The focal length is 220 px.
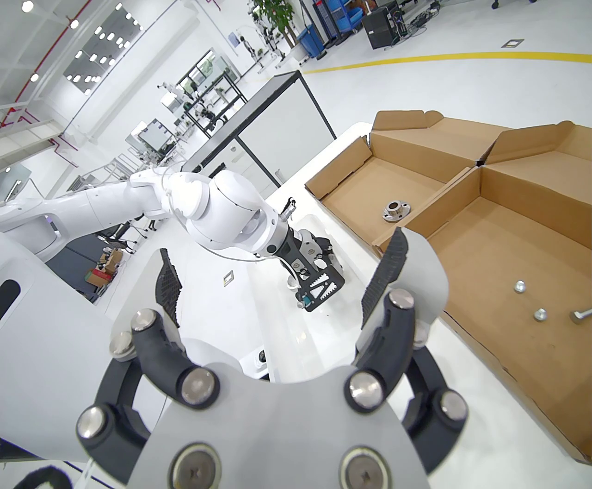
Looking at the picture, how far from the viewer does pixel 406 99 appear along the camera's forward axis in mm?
1895

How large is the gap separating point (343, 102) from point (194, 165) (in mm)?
2413

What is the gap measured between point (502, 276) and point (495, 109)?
167.6cm

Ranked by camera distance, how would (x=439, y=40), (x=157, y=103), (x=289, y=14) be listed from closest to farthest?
(x=439, y=40) < (x=289, y=14) < (x=157, y=103)

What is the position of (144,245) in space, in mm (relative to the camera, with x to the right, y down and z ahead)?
(-2665, 147, 4320)

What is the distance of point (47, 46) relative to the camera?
3658 millimetres

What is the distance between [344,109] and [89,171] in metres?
5.914

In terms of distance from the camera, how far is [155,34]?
4259 millimetres

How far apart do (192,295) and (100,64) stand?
5.445m

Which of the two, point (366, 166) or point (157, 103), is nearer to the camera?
point (366, 166)

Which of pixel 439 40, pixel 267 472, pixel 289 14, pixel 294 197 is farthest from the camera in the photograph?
pixel 289 14

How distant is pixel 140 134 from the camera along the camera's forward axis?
4766 millimetres

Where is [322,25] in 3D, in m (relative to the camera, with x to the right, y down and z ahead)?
(0.805, -4.211, 4.132)

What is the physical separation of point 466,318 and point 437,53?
2.902 meters

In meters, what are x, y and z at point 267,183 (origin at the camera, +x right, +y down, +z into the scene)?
(-0.077, -0.266, 1.084)

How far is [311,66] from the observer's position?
445.0cm

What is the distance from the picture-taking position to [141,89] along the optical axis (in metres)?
4.687

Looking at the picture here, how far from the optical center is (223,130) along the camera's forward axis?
1079 mm

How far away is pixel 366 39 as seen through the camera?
11.404ft

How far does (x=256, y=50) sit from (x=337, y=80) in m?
2.609

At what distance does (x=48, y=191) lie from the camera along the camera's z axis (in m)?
4.929

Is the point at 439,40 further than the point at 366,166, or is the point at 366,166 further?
the point at 439,40

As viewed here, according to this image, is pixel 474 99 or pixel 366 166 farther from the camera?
pixel 474 99
